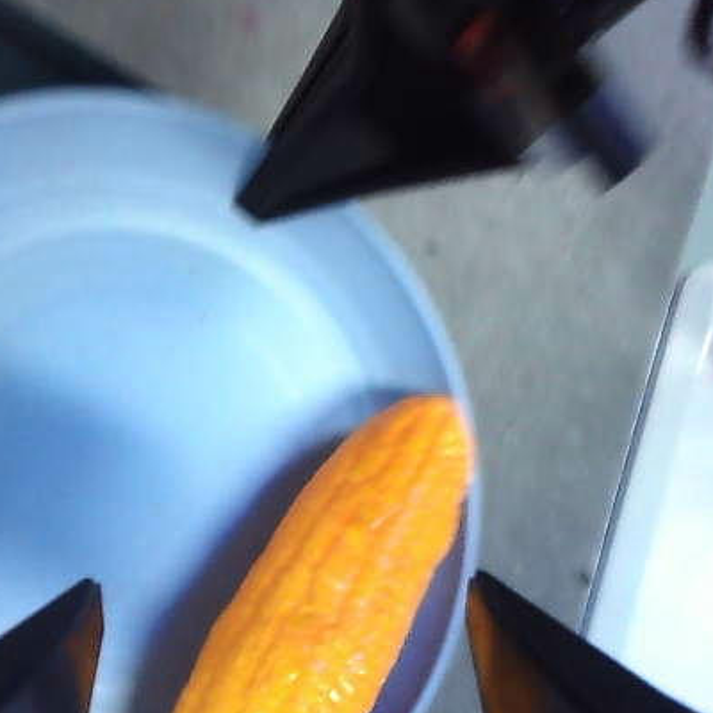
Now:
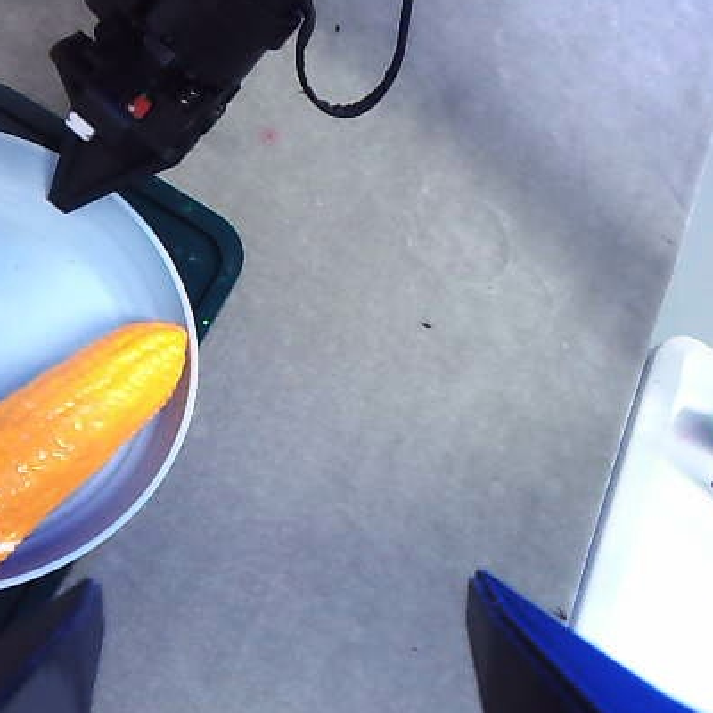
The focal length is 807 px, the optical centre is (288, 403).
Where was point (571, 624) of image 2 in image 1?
[592, 594]
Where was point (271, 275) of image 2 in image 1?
hidden
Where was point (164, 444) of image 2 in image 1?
hidden
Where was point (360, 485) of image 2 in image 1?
hidden
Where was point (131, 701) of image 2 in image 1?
hidden
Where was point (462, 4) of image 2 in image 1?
out of view
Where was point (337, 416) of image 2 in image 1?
hidden
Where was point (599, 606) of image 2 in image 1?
[625, 568]
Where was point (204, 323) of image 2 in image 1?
hidden
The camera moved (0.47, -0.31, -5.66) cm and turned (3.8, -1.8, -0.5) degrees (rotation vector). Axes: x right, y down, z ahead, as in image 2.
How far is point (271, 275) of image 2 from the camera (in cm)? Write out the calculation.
In image 1: hidden, so can't triangulate
Depth by eye ≈ 41.9 cm
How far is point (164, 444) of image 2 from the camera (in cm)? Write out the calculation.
In image 1: hidden, so can't triangulate
Depth by eye ≈ 35.4 cm
